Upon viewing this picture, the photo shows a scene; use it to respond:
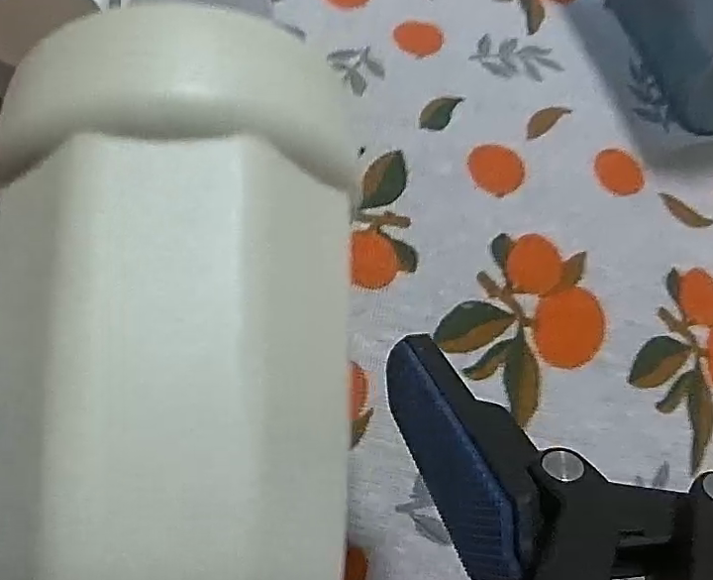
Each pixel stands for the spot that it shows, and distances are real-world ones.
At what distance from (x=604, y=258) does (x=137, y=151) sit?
0.153 m

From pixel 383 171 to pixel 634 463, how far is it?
0.125m

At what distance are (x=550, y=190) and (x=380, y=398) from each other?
3.60 inches

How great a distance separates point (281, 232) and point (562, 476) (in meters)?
0.063

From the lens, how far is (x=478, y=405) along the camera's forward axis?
0.102m

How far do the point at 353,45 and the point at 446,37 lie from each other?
39 millimetres

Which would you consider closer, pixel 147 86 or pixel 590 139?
pixel 147 86

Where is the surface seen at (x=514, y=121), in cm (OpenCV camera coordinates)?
(6.0, -5.8, 21.4)

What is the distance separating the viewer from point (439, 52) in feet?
0.745

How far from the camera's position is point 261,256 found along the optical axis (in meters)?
0.102

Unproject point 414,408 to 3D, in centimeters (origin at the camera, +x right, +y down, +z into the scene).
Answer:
(1.2, 2.2, 11.3)

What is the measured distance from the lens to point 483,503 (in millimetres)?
87

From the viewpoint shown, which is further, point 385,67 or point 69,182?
point 385,67

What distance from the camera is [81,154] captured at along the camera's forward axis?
9.8cm

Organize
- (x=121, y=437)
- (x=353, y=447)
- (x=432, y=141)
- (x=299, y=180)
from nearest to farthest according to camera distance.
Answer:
1. (x=121, y=437)
2. (x=299, y=180)
3. (x=353, y=447)
4. (x=432, y=141)

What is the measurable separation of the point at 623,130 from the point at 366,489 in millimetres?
158

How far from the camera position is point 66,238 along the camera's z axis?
94 mm

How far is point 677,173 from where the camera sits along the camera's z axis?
20.8 cm

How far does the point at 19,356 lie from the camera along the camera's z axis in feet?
0.304

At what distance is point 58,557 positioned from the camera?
79 millimetres

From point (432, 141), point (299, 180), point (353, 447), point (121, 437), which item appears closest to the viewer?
point (121, 437)

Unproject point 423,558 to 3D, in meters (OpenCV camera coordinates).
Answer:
(0.021, 0.071, 0.151)

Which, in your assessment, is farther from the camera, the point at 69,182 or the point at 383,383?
the point at 383,383
